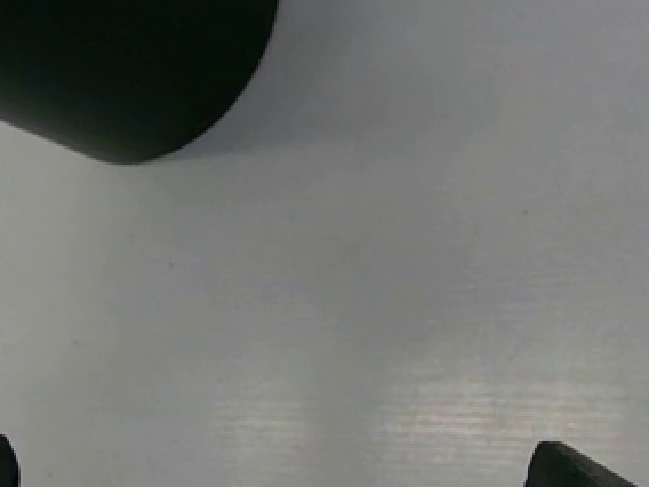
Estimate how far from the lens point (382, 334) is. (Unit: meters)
I'd say 0.427m.
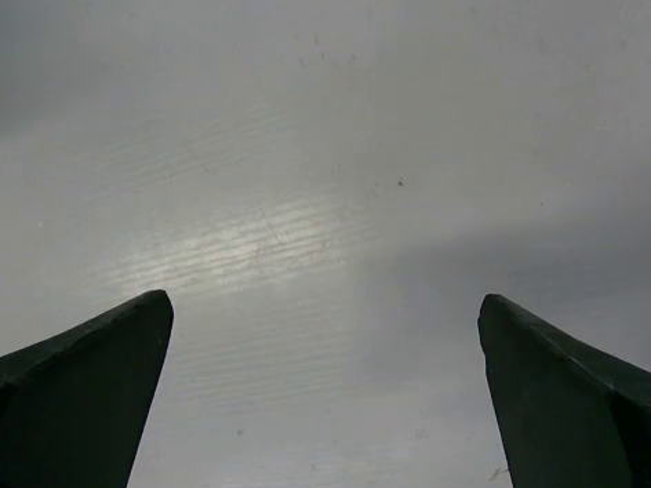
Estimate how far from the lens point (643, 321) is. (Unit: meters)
I'd say 0.253m.
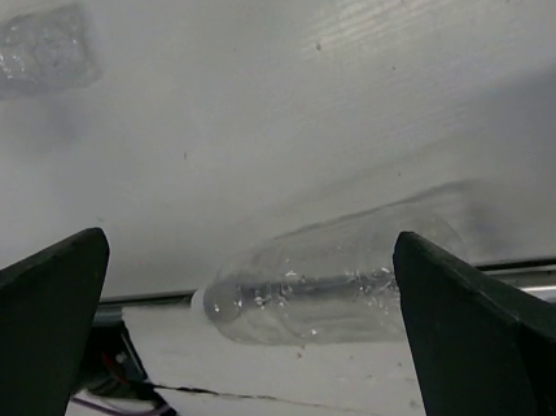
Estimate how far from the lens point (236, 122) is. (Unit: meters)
I'd say 0.329m.
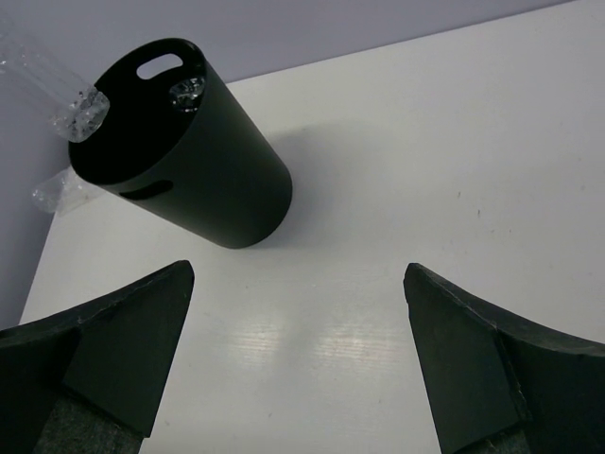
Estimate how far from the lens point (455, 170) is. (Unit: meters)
I'd say 0.511m.
